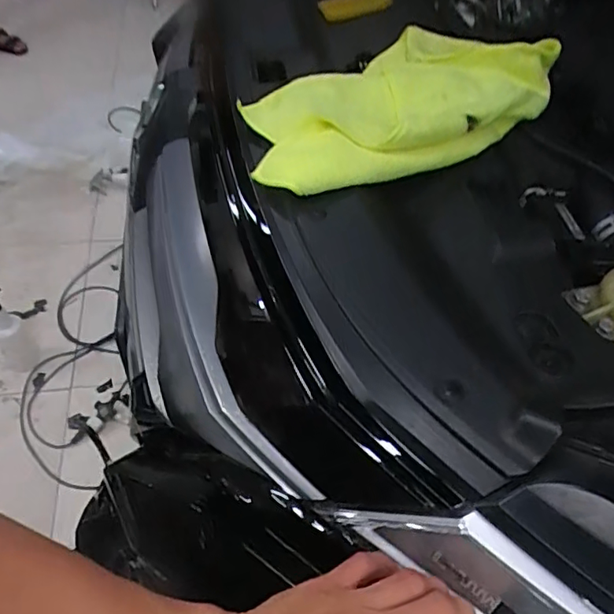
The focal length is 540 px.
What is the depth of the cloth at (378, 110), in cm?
56.4
